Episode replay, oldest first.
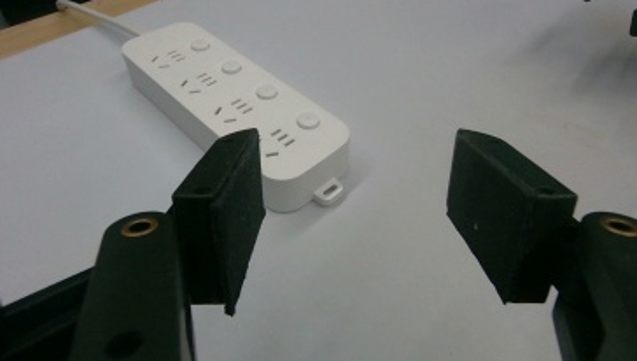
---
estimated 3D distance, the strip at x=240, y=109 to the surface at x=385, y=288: 5.8 inches
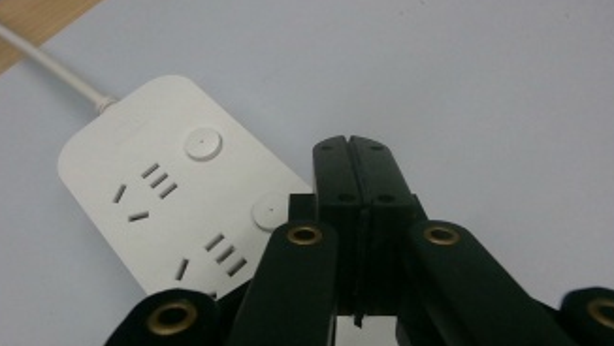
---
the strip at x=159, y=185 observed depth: 6.2 inches
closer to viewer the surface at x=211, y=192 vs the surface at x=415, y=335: the surface at x=415, y=335
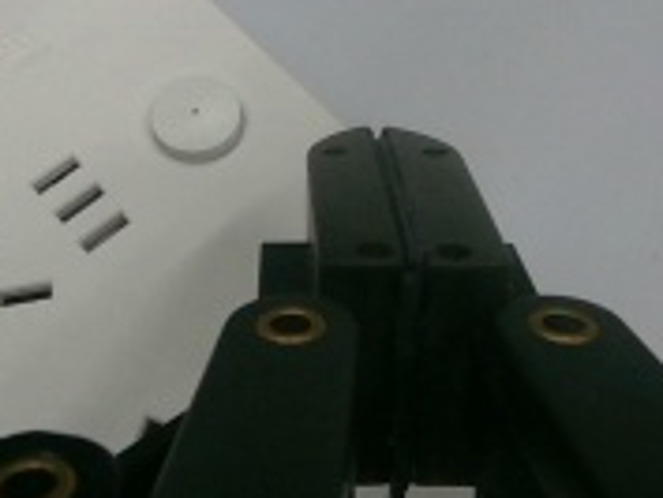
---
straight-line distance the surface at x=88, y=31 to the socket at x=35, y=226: 1.4 inches
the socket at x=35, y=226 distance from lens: 4.7 inches
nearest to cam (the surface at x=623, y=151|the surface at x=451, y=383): the surface at x=451, y=383
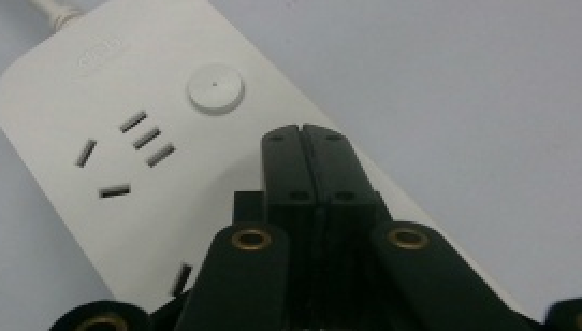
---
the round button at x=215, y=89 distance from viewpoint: 4.8 inches
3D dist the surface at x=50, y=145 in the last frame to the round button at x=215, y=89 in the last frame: 1.8 inches
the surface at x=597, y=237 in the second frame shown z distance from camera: 6.4 inches
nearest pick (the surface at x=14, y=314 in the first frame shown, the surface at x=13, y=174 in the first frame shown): the surface at x=14, y=314 in the first frame shown
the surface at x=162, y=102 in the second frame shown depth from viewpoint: 7.0 inches
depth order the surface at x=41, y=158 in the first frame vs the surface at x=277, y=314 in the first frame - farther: the surface at x=41, y=158 in the first frame
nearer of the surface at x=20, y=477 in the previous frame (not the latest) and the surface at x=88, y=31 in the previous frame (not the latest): the surface at x=20, y=477 in the previous frame (not the latest)
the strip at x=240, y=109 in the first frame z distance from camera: 10.1 inches
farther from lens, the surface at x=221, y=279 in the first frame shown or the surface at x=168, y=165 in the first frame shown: the surface at x=168, y=165 in the first frame shown
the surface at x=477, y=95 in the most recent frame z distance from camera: 6.3 inches
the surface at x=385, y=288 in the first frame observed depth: 8.2 inches
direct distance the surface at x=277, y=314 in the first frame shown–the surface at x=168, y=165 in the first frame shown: 5.2 inches
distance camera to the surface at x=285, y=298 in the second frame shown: 2.4 inches
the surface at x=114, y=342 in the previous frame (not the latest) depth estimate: 4.4 inches
